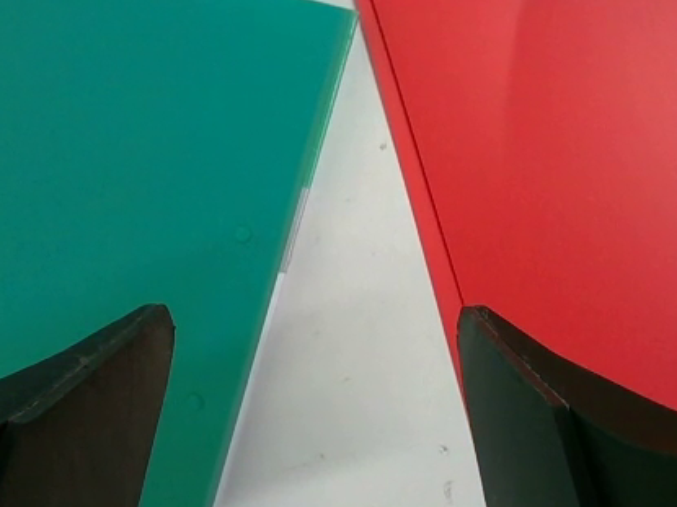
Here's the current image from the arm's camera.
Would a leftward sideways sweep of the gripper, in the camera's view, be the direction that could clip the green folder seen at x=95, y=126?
yes
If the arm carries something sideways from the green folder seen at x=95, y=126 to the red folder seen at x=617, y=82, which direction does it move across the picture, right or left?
right
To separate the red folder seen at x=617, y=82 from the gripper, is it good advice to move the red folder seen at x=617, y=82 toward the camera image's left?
no
